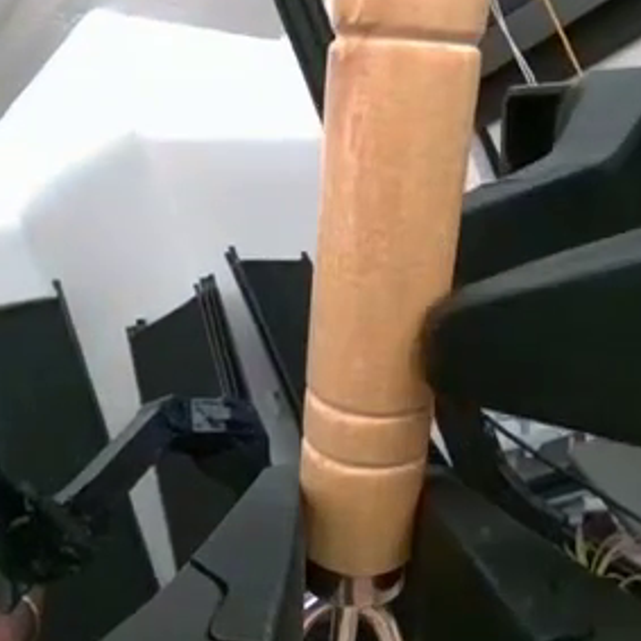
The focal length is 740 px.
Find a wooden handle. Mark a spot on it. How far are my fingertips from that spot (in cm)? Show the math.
Where the fingertips would meet: pixel (367, 495), depth ~ 10.9 cm
Wooden handle: pixel (404, 64), depth ~ 7.3 cm
Forward = object depth - fingertip depth = 7.3 - 10.9 = -3.6 cm
Right of the fingertips ~ 0.0 cm
Down from the fingertips ~ -4.9 cm
Straight-line distance = sqrt(forward**2 + right**2 + down**2) = sqrt((-3.6)**2 + 0.0**2 + (-4.9)**2) = 6.1 cm
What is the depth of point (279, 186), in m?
3.478
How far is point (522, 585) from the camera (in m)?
0.069
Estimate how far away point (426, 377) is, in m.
0.089
